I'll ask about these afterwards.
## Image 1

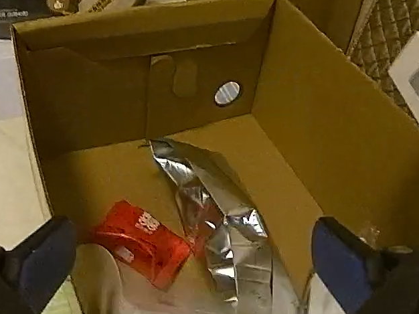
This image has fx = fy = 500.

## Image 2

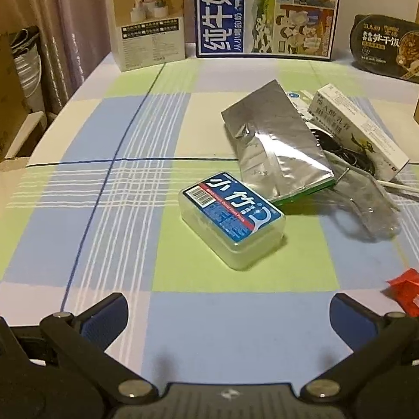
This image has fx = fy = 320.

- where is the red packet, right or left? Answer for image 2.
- Right.
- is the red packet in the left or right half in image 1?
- Left.
